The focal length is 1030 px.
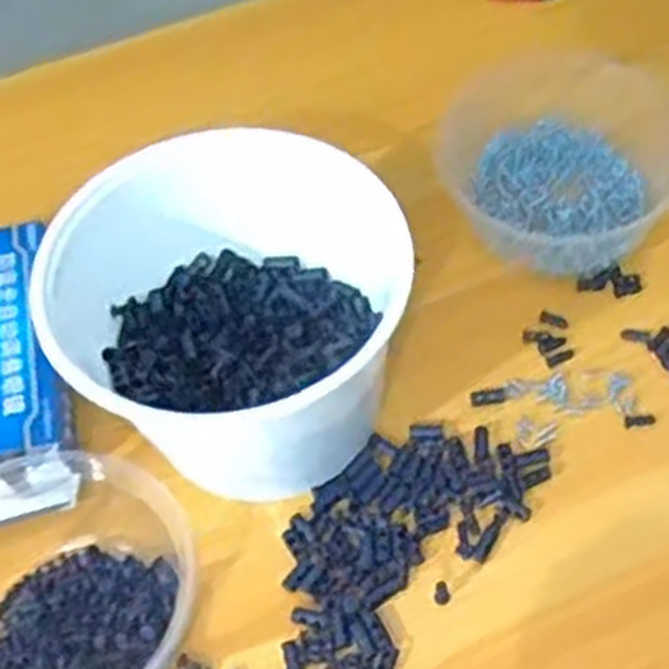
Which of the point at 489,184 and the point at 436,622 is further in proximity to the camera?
the point at 489,184

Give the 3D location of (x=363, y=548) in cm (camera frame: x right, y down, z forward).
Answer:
(1.4, 10.6, 50.8)

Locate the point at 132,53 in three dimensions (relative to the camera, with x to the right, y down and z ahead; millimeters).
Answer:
(-123, -172, 710)

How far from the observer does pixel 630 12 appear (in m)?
0.72

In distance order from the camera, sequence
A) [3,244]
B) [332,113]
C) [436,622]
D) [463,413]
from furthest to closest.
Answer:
[332,113]
[3,244]
[463,413]
[436,622]

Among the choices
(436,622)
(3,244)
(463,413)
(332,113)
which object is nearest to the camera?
(436,622)

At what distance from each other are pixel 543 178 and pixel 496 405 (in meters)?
0.16

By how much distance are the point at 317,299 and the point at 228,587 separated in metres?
0.16

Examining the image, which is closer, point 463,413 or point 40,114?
point 463,413

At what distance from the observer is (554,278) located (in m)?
0.59

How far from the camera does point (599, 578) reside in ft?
1.58

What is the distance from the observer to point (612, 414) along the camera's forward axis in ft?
1.75

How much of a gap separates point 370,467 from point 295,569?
67 mm

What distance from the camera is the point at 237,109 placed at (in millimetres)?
713

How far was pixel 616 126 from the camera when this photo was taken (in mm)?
617

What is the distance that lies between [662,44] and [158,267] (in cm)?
36.8

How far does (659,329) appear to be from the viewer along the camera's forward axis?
22.09 inches

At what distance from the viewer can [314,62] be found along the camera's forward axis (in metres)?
0.72

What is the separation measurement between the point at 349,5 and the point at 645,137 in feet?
0.77

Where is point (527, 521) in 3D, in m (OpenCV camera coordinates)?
(0.097, 0.093, 0.506)

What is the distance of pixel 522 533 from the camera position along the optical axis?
0.50 meters

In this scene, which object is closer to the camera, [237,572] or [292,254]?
[237,572]

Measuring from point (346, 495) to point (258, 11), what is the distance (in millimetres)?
354
